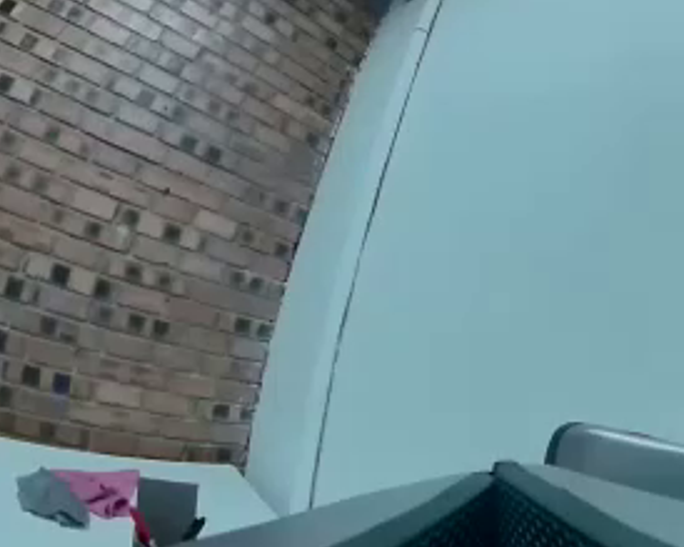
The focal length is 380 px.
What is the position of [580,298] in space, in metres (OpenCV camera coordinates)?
(0.272, 0.028, 0.376)

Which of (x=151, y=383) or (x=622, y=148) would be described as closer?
(x=622, y=148)

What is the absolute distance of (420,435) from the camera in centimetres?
53.2

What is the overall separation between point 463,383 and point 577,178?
330 millimetres

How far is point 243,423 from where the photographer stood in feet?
3.61

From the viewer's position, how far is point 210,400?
106.3cm

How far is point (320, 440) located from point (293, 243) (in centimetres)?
62.9

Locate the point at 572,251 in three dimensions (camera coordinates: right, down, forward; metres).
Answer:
(0.278, -0.031, 0.402)

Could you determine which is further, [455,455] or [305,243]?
[305,243]

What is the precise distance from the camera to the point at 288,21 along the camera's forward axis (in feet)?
3.91

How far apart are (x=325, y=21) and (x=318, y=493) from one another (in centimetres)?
142.2

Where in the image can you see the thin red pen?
[141,525]

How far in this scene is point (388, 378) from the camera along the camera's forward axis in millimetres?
638

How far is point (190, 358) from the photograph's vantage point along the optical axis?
1.05m

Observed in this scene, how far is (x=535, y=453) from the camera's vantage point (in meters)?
0.36

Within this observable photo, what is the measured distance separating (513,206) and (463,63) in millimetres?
462

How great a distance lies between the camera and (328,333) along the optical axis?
2.636 feet

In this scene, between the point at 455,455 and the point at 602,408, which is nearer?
the point at 602,408
